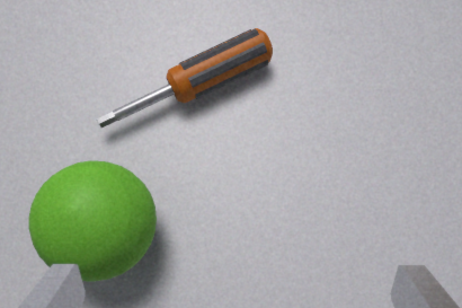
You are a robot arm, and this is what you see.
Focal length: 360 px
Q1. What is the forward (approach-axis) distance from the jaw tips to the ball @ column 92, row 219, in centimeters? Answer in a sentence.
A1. Depth-wise, along the approach, the ball @ column 92, row 219 lies in front of the fingers by 4 centimeters.

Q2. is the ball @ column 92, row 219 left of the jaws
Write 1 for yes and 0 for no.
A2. 1

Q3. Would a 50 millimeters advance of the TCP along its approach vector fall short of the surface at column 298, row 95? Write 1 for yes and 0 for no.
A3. 1

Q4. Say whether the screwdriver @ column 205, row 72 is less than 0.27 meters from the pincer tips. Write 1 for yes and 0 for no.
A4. 1

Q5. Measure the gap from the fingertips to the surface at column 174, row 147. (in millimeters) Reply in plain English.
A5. Straight-line range from the fingertips to the surface at column 174, row 147: 119 millimeters.

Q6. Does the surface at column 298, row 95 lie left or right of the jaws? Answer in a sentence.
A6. To center on the surface at column 298, row 95, the arm must translate right.

